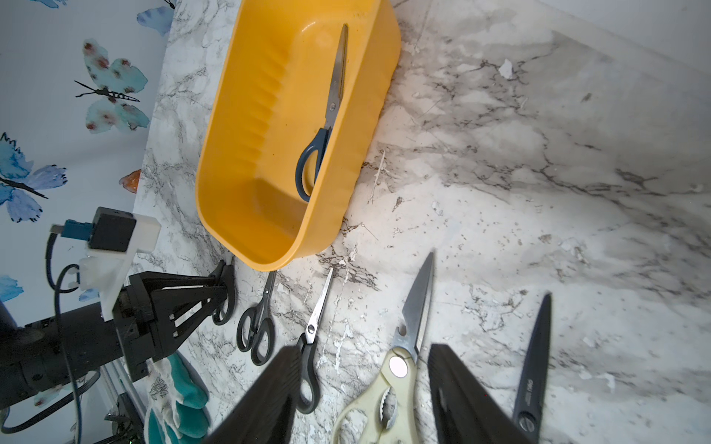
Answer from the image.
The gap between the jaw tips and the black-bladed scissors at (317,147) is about 18.3 centimeters.
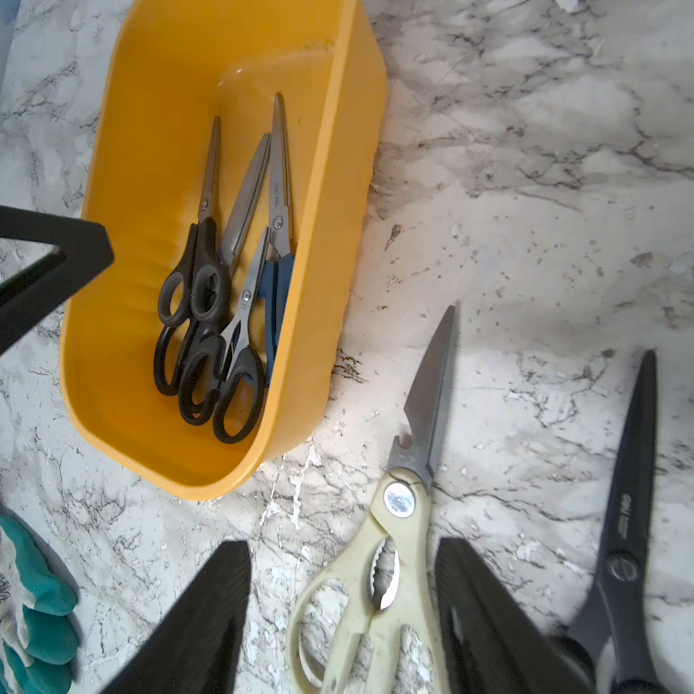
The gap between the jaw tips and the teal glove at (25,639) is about 34.9 centimeters.
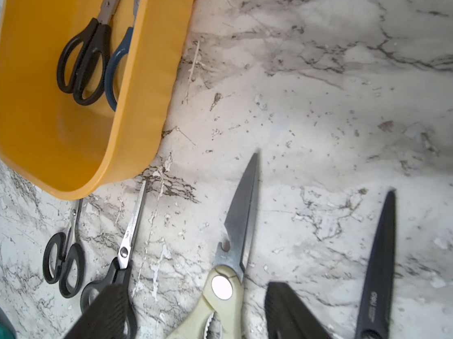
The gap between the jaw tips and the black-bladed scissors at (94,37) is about 22.3 centimeters.
